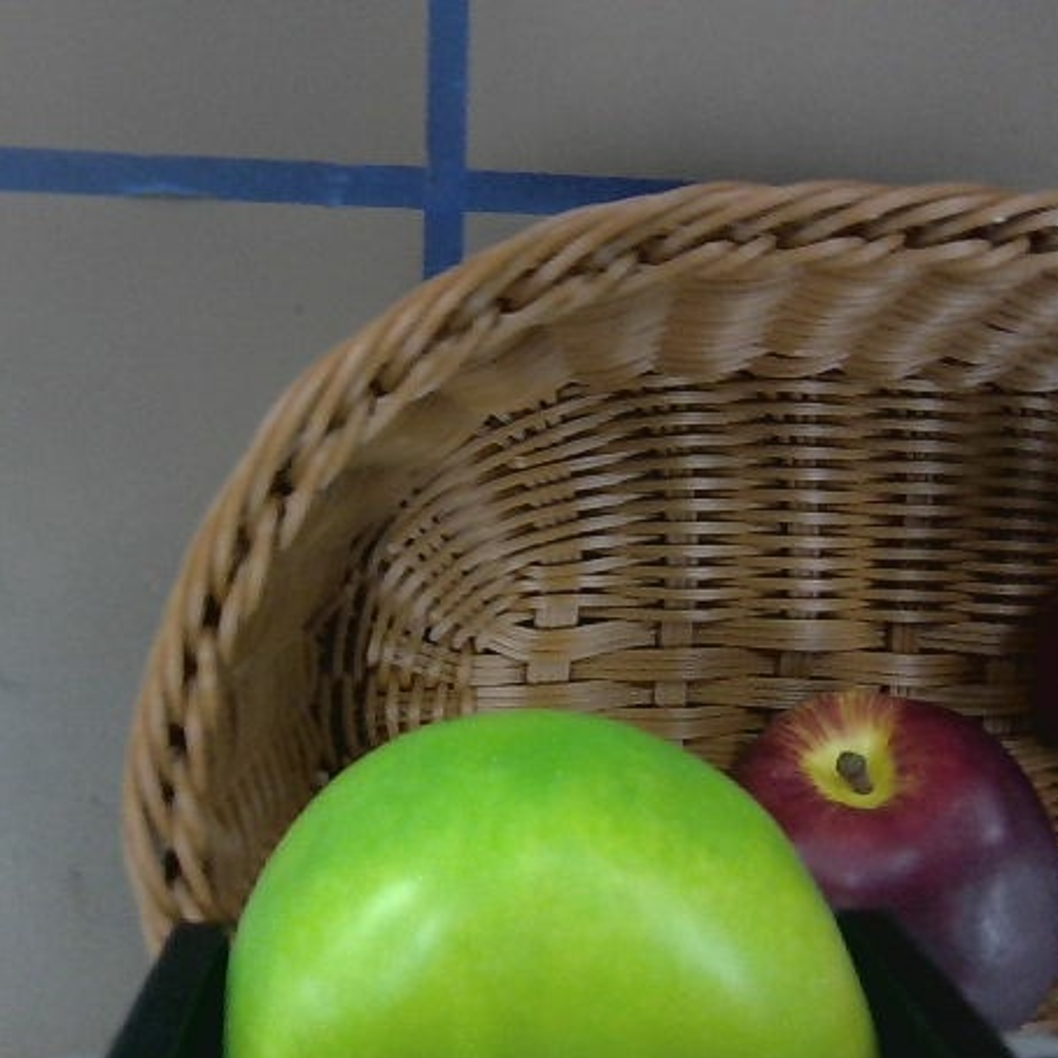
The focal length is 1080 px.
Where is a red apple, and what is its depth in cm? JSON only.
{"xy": [914, 816], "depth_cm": 23.7}
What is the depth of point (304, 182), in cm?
25.9
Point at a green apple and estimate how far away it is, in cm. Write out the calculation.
Pixel: (537, 914)
Edge pixels: (243, 914), (830, 914)
Apparent size = 830 - 243 = 587 px
Real size: about 7.6 cm
Depth = focal length * real size / apparent size = 1080 * 7.6 / 587 = 14.0 cm
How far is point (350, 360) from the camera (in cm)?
20.4
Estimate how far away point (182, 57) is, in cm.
25.0
